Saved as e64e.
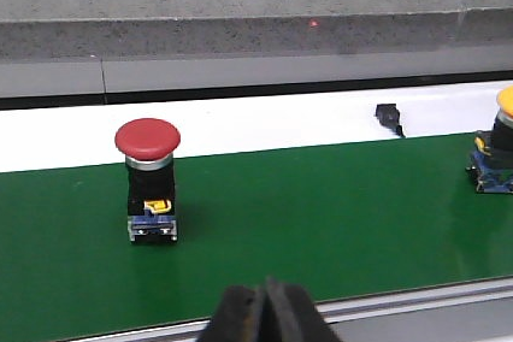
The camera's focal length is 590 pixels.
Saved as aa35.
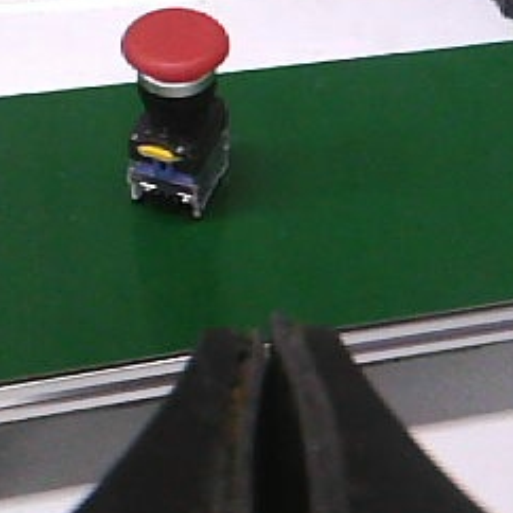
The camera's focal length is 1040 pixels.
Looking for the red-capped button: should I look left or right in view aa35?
Left
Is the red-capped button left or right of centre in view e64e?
Left
